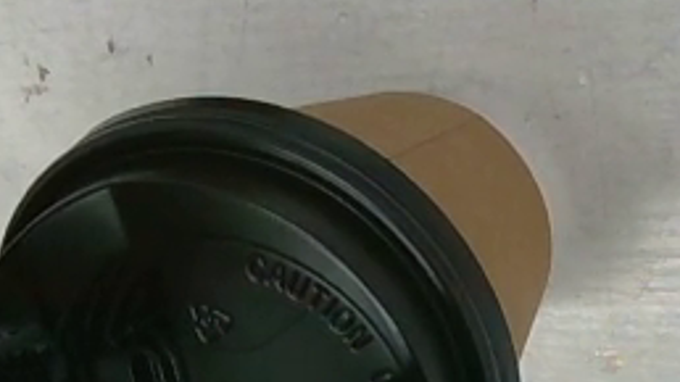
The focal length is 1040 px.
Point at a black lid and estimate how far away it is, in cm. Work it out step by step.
Location: (246, 283)
Opposite edges: (60, 351), (511, 342)
Size in the image = √((511 − 60)² + (351 − 342)²) = 451 px
Physical size ≈ 6.9 cm
Depth = focal length × physical size ÷ size in the image = 1040 × 6.9 ÷ 451 = 15.9 cm
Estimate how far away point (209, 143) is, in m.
0.147
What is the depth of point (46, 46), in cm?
26.6
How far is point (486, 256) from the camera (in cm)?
18.1
